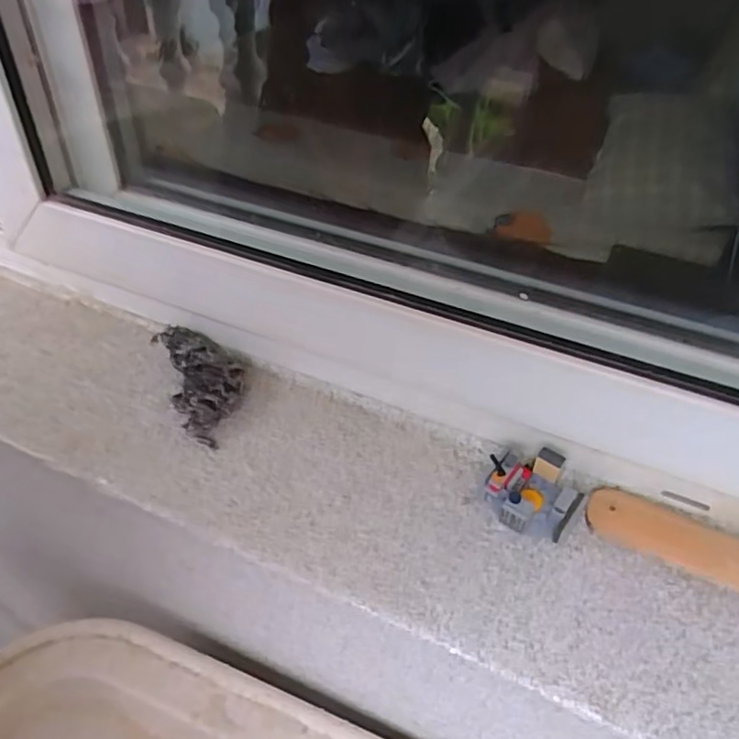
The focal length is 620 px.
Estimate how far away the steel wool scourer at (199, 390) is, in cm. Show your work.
Edge pixels: (200, 332), (200, 443)
Real size ≈ 8.2 cm
Size in pixels = 443 - 332 = 111 px
Distance from the camera = focal length × real size / size in pixels = 620 × 8.2 / 111 = 45.8 cm
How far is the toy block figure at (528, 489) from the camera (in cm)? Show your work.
Edge pixels: (484, 495), (584, 495)
Real size ≈ 6.3 cm
Size in pixels = 584 - 484 = 100 px
Distance from the camera = focal length × real size / size in pixels = 620 × 6.3 / 100 = 39.1 cm
